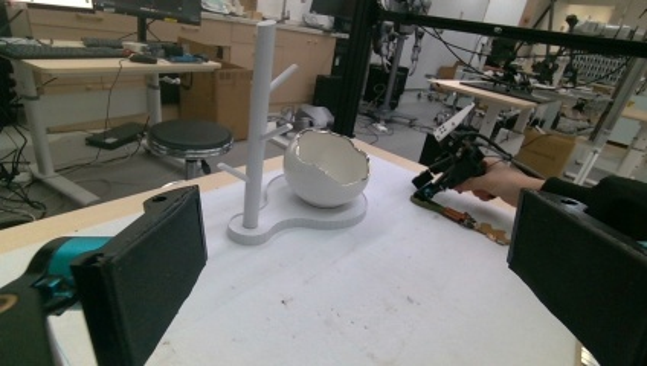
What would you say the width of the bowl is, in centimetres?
13.5
